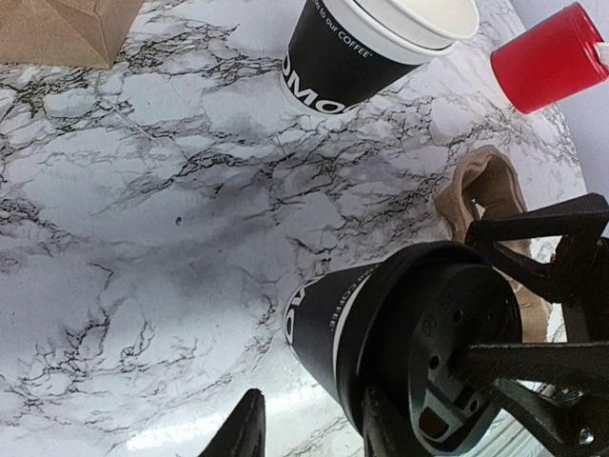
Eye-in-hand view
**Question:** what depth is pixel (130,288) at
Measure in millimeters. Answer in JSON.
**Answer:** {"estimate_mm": 165}

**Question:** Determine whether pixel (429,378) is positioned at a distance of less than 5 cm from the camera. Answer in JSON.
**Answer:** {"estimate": false}

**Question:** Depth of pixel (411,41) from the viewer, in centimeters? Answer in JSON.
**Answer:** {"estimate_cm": 12.7}

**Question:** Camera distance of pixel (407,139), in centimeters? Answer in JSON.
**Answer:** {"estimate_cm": 26.1}

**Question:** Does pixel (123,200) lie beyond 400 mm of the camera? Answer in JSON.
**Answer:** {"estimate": false}

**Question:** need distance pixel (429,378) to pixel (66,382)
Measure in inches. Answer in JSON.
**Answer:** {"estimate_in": 7.7}

